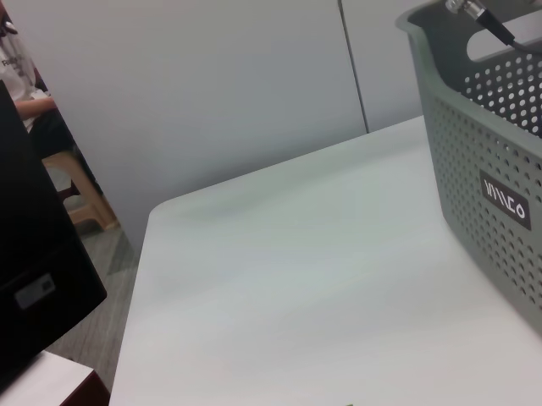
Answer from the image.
1. Is the surface at (318, 388) at less than 20 centimeters from the camera?
Nope.
2. Along the viewing direction, how far away is the surface at (77, 354)?
Close to 173.6 centimeters.
3. In this picture, how far from the camera is the surface at (49, 291)?
I'd estimate 68.0 centimeters.
4. I'd like to know the distance between the surface at (131, 18) and the surface at (288, 310).
It comes to 41.3 centimeters.
